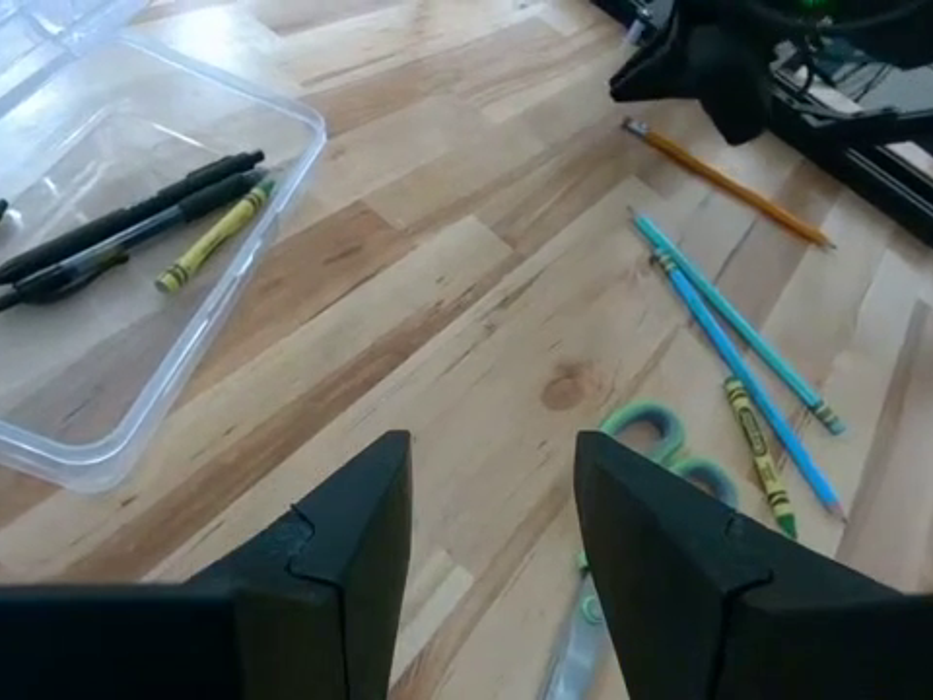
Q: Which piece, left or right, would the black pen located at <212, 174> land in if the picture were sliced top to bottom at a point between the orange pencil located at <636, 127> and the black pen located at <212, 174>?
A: left
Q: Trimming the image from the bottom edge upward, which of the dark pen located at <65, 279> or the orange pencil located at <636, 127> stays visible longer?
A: the orange pencil
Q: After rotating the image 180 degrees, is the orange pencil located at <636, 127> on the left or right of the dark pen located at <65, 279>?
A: left
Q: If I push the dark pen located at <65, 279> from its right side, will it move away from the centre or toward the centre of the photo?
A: away from the centre
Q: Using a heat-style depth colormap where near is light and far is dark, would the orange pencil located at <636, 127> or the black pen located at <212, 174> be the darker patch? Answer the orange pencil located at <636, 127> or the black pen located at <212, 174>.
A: the orange pencil
